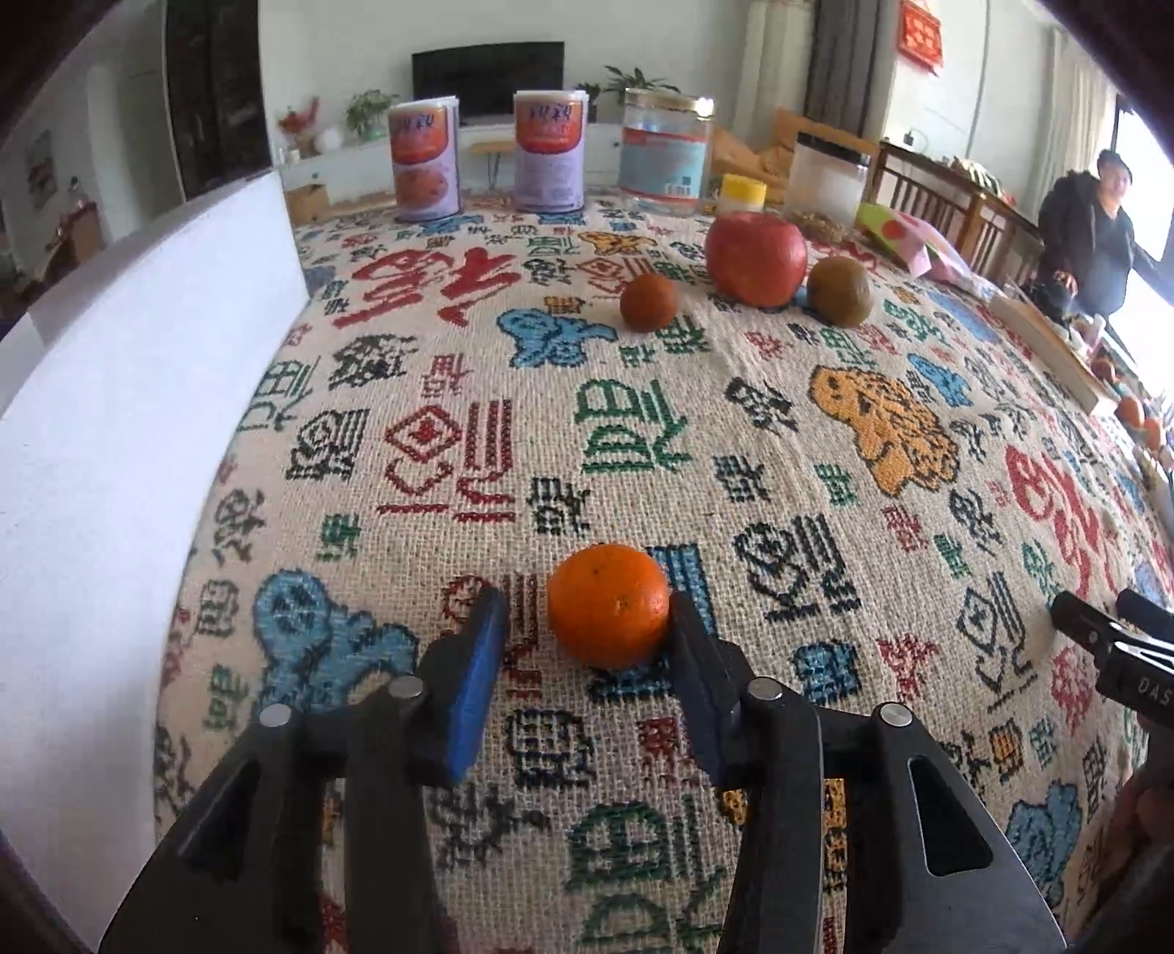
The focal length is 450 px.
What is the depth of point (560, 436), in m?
0.173
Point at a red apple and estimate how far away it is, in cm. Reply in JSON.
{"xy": [756, 256], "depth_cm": 22.2}
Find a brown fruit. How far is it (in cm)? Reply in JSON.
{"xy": [837, 282], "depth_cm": 23.1}
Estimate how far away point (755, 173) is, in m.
1.453
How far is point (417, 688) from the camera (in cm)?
7.4
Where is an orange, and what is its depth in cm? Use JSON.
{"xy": [609, 591], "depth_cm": 10.5}
